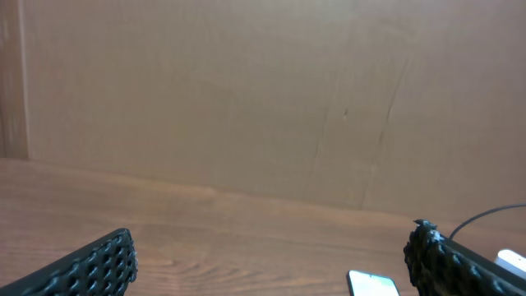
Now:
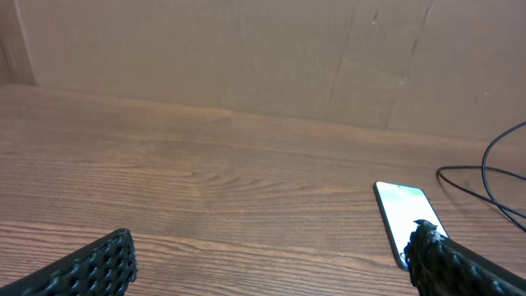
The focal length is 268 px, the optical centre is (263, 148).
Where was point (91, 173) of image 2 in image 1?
hidden
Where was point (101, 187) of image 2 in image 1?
hidden
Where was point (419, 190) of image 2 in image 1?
[389, 280]
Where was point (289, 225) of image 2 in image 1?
out of view
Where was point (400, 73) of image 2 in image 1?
[370, 160]
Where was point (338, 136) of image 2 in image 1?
[315, 217]
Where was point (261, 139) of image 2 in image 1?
[242, 222]
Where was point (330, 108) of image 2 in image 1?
[309, 189]
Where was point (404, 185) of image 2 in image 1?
[376, 274]
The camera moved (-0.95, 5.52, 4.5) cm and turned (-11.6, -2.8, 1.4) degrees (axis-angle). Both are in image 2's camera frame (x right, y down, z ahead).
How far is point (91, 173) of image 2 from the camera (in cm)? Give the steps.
Match in image 1: hidden, so can't triangulate
Depth by eye ≈ 37.4 cm
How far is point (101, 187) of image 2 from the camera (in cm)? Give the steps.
Match in image 1: hidden, so can't triangulate
Depth by eye ≈ 35.2 cm
